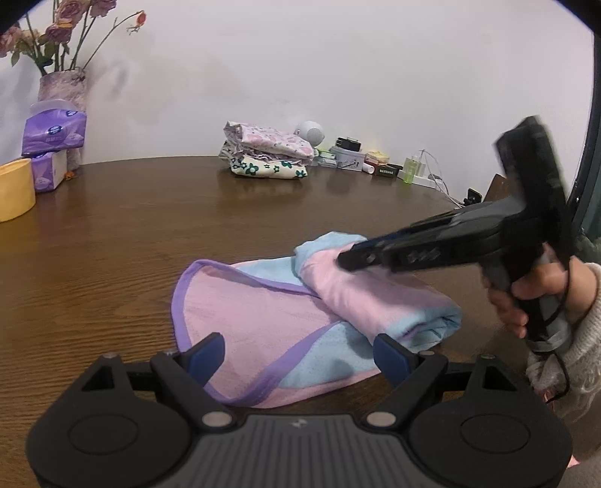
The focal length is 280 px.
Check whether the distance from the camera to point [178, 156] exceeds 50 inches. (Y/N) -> N
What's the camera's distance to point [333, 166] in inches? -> 32.0 inches
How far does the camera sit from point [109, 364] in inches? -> 3.1 inches
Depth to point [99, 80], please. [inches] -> 16.4 inches
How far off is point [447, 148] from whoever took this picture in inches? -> 44.5 inches
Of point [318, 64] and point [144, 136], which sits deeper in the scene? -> point [318, 64]
